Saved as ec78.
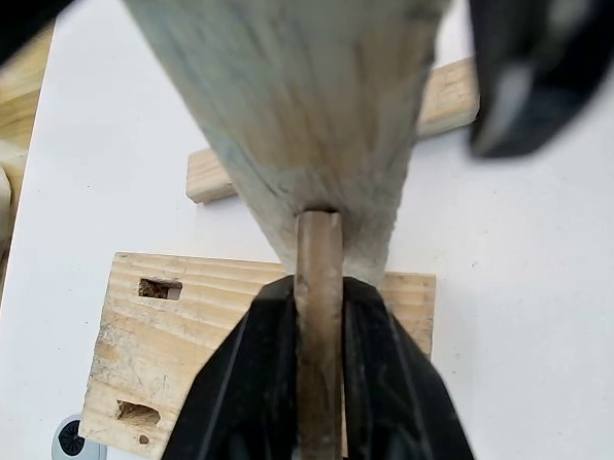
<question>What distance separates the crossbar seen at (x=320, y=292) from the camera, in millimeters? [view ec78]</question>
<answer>75 mm.</answer>
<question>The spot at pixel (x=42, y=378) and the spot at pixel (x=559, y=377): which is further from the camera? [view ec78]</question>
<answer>The spot at pixel (x=42, y=378).</answer>
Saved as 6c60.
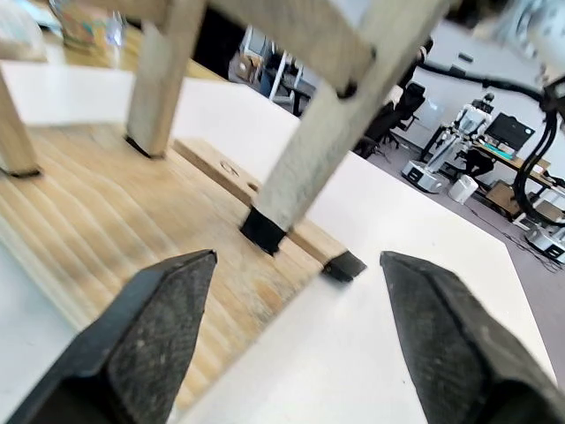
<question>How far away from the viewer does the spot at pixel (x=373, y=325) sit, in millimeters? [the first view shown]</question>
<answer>66 mm.</answer>
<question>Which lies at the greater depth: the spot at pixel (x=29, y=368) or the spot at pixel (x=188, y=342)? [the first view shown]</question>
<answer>The spot at pixel (x=29, y=368).</answer>
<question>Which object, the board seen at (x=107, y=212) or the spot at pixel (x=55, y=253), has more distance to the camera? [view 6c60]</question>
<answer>The board seen at (x=107, y=212).</answer>
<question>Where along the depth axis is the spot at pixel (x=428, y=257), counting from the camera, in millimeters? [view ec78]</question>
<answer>181 mm.</answer>
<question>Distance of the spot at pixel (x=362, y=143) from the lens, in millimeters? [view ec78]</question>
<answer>69 mm.</answer>
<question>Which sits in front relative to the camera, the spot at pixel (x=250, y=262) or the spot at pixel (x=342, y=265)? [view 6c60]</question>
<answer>The spot at pixel (x=250, y=262).</answer>
